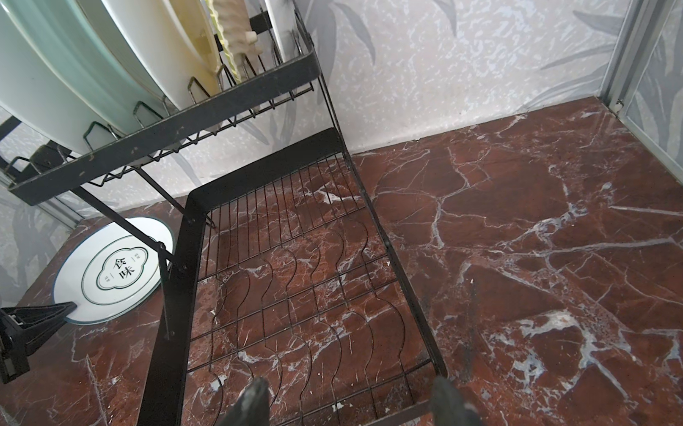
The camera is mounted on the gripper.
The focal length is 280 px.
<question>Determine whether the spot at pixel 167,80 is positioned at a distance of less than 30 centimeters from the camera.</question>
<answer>Yes.</answer>
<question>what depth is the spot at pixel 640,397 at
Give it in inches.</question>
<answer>Roughly 8.8 inches.</answer>
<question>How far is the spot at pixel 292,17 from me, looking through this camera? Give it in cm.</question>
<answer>Approximately 22.7 centimeters.</answer>
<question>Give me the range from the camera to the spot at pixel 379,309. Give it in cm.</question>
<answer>34.1 centimeters, roughly.</answer>
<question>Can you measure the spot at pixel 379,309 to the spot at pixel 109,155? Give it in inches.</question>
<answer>I'd say 11.6 inches.</answer>
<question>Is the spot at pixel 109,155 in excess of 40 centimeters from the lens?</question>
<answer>No.</answer>
